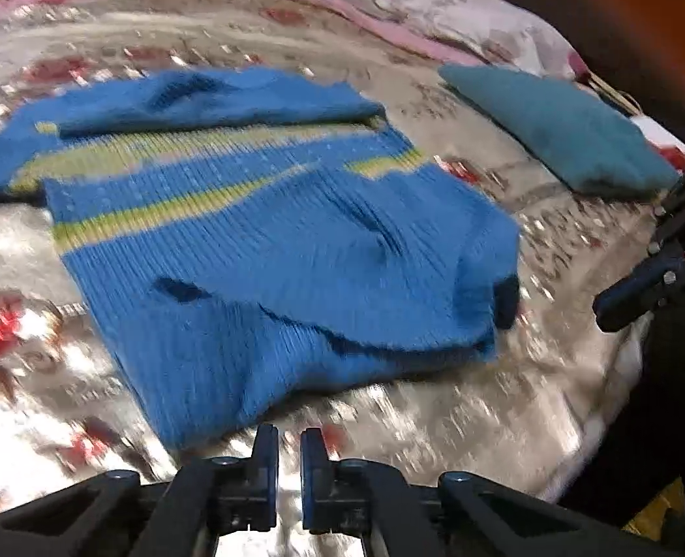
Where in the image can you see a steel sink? I can't spot any steel sink.
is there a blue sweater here Yes
